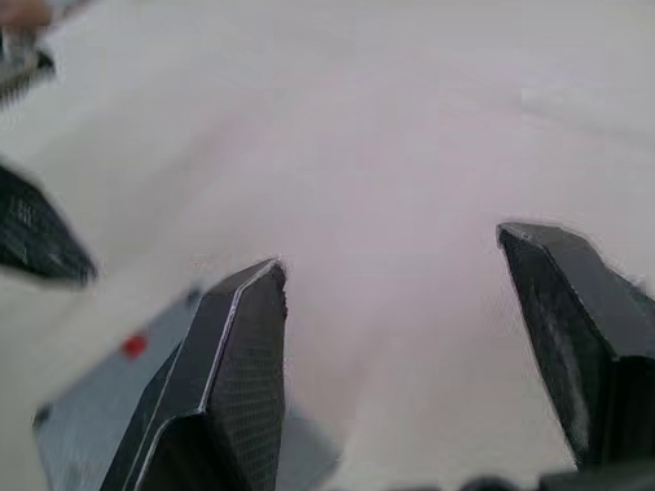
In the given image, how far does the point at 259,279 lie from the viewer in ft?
0.29

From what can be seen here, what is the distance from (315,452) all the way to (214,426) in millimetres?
148

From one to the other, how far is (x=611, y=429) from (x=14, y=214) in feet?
0.60

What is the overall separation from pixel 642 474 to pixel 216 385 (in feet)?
0.17

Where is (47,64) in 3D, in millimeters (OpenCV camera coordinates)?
(-107, -69, 196)

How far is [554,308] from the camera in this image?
73mm

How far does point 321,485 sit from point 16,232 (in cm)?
14.0

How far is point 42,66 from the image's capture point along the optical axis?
0.637 ft

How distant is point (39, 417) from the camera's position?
23.6cm

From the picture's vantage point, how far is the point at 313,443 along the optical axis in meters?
0.20

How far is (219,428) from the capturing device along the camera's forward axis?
0.06m

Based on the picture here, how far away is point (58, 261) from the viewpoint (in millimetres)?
179

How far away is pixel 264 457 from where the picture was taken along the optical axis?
0.242 feet

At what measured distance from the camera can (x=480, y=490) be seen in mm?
61

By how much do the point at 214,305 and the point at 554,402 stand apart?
2.12 inches

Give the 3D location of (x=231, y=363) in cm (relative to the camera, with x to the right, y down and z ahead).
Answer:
(-1.3, 1.6, 7.0)

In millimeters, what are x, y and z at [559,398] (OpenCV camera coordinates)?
(34, 23, 73)

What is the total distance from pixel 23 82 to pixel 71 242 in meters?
0.07
